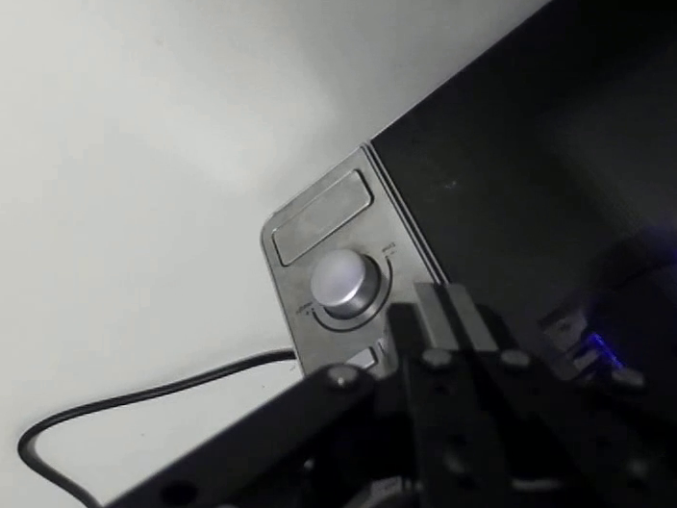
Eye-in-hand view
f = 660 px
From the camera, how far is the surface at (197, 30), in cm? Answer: It's about 28.7 centimetres away.
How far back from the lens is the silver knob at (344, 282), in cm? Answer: Depth: 30.0 centimetres.
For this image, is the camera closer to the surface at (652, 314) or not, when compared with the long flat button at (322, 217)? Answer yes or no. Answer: Yes.
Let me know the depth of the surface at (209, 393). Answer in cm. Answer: Estimated at 50.3 centimetres.
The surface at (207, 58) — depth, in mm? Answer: Around 298 millimetres.
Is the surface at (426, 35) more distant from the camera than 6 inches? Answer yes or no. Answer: Yes.
